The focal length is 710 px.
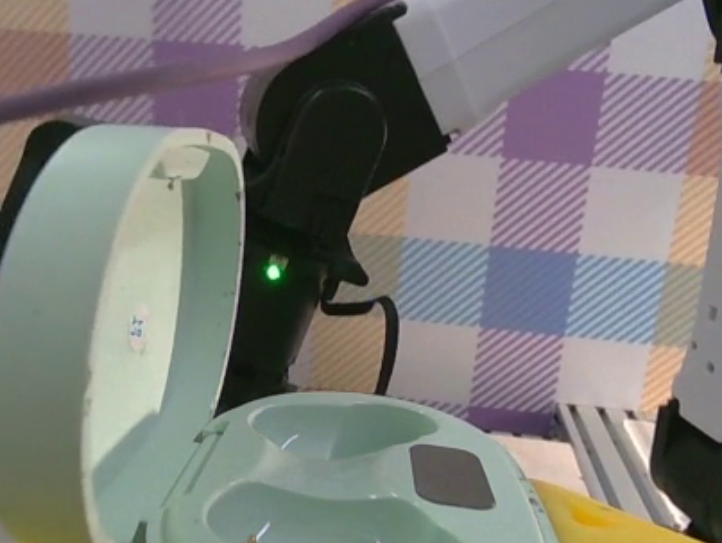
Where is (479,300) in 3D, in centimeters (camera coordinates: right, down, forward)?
(12.1, 3.0, 72.7)

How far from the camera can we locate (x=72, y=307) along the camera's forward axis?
0.175ft

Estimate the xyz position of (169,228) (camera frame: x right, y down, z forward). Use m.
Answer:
(-0.024, -0.005, 0.088)

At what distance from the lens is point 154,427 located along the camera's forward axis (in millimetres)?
91

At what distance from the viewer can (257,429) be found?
9.0 centimetres

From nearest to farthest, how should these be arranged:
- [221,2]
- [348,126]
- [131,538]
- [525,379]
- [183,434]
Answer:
1. [131,538]
2. [183,434]
3. [348,126]
4. [221,2]
5. [525,379]

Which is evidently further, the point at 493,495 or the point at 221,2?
the point at 221,2

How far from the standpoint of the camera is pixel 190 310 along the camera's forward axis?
98mm

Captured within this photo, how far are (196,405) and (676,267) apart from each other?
2.279 ft

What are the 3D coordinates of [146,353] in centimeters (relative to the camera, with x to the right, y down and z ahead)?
(-2.7, 1.0, 8.8)

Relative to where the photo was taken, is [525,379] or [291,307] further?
[525,379]

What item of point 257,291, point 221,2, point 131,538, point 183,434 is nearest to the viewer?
point 131,538

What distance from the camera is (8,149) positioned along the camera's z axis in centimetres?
73.1

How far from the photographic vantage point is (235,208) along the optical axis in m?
0.10

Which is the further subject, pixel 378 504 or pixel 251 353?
pixel 251 353

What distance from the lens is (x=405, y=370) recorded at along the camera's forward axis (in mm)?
753

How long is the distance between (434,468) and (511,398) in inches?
27.41

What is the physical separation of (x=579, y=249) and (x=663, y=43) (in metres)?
0.21

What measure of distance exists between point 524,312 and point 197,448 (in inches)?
26.42

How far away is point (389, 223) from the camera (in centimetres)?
71.3

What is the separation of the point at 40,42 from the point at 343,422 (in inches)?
28.62

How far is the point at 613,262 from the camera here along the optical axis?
27.81 inches
